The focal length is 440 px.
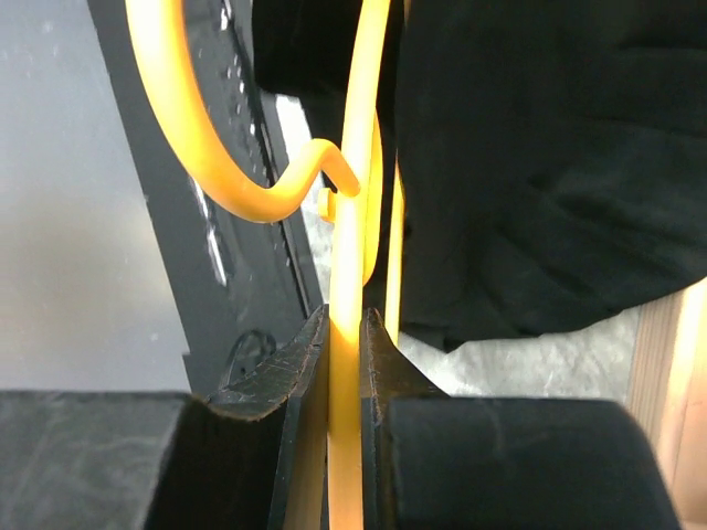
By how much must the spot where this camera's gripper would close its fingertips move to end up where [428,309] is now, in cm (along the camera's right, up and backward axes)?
(5.9, -1.9, -20.4)

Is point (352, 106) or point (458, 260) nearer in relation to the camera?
point (352, 106)

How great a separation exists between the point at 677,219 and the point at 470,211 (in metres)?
0.141

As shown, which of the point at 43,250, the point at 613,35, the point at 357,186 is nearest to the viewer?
the point at 357,186

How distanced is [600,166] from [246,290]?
0.994ft

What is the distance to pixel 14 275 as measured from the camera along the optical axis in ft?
1.352

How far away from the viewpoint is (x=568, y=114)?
0.309 meters

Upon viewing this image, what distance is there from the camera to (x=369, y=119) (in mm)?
140

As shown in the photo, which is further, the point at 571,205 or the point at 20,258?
the point at 20,258

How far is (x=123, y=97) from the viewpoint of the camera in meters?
0.388

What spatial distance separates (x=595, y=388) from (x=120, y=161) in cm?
47.2

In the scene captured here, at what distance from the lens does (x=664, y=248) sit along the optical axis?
30.3 centimetres

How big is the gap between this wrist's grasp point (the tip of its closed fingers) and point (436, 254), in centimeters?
20.3

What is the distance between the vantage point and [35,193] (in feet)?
1.325

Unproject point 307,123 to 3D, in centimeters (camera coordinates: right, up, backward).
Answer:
(-4.8, 12.2, -37.8)

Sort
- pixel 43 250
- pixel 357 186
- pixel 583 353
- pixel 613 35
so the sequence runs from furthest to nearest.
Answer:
1. pixel 43 250
2. pixel 583 353
3. pixel 613 35
4. pixel 357 186

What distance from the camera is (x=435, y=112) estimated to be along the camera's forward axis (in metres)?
0.321

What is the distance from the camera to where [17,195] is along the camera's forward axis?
0.406 m

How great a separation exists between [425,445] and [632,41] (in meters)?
0.361

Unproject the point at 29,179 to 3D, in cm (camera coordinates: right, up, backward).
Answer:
(-31.3, 7.9, -40.3)

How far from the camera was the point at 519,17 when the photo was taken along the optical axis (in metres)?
0.304

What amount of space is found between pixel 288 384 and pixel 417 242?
26.6cm

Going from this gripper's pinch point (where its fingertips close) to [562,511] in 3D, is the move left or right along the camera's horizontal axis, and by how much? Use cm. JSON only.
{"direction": "right", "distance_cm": 1.9}

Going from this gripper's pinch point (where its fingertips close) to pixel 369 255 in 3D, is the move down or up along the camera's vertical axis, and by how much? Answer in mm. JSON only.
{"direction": "up", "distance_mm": 21}

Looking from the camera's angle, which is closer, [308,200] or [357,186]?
[357,186]

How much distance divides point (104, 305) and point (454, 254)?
1.068ft

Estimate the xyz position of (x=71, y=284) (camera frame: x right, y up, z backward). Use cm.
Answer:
(-27.6, -2.0, -40.8)
